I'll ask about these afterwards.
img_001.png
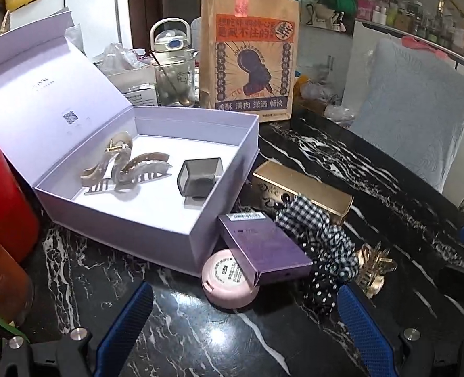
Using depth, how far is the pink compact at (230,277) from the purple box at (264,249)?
Approximately 4 centimetres.

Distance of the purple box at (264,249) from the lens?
Approximately 19 centimetres.

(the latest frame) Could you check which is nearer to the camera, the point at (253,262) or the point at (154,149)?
The point at (253,262).

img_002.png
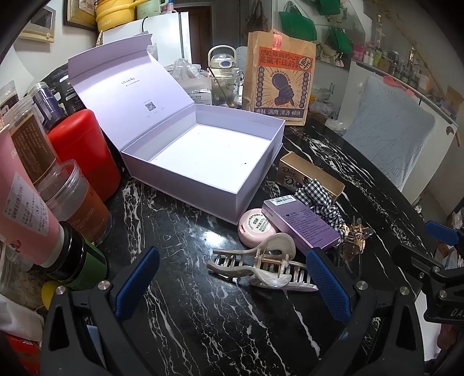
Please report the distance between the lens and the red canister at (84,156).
Approximately 19 centimetres.

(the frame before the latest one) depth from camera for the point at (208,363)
Approximately 15 centimetres.

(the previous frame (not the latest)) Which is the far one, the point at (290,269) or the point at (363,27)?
The point at (363,27).

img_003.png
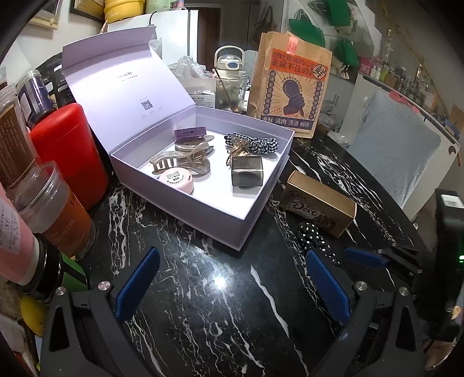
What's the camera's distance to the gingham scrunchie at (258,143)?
Approximately 31 centimetres.

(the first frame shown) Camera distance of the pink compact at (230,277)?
Approximately 19 centimetres.

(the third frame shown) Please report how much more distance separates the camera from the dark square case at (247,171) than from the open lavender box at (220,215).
Approximately 7 centimetres.

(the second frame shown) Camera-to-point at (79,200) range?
Approximately 16 centimetres.

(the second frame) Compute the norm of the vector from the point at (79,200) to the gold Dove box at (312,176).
Approximately 31 centimetres.

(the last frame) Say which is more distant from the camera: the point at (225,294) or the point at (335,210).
The point at (335,210).

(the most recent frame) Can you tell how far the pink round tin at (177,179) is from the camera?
Approximately 23 centimetres.

